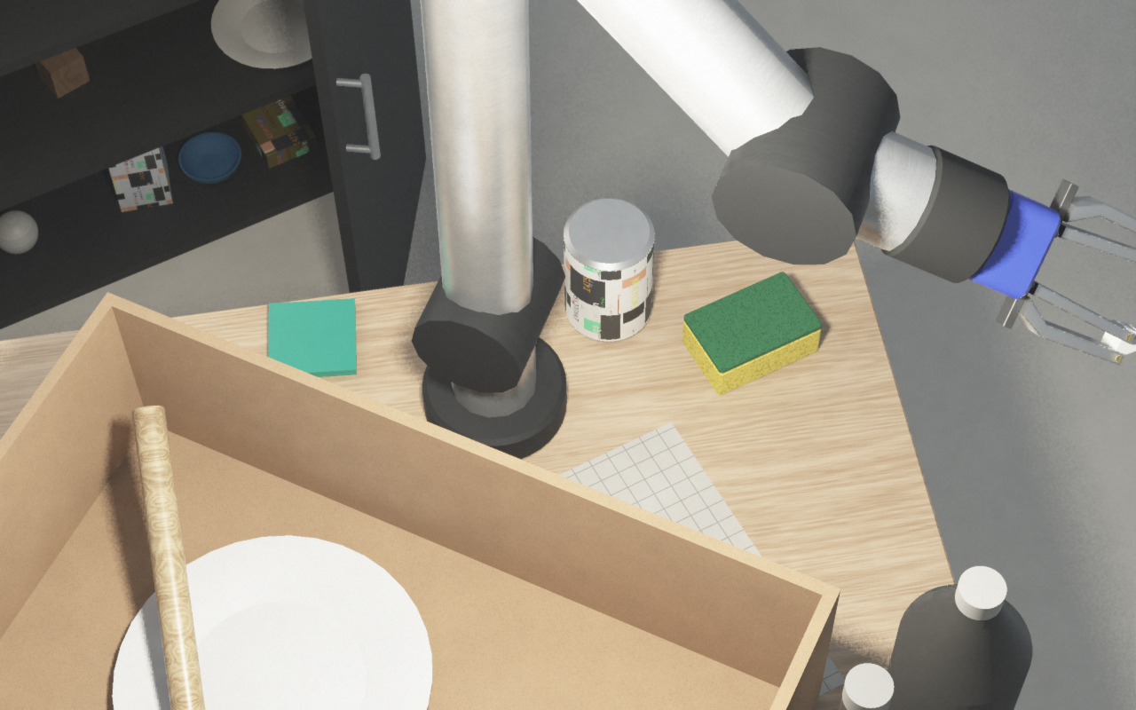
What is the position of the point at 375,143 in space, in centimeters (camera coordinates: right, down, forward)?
(-20.4, -22.4, 231.5)

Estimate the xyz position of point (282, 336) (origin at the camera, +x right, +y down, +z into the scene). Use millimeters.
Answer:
(-241, -15, 1840)

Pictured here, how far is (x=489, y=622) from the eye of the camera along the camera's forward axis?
1694 millimetres

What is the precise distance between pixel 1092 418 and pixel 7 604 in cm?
150.7

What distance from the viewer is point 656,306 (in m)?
1.864

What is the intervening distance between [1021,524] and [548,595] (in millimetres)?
1087

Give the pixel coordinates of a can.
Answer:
(608, 269)

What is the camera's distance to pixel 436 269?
2.858m

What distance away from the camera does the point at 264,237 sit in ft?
9.481

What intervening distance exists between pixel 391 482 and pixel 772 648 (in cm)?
31.8

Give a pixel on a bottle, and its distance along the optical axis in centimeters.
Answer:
(961, 648), 138.4 centimeters

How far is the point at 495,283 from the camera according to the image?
5.279 feet

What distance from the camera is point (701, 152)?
9.723ft

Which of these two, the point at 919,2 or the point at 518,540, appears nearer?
the point at 518,540

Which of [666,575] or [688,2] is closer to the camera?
[688,2]

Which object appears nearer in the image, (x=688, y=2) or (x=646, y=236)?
(x=688, y=2)

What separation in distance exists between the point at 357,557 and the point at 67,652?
0.233 m

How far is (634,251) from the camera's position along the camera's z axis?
69.29 inches

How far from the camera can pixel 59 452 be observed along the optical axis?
1.667 m
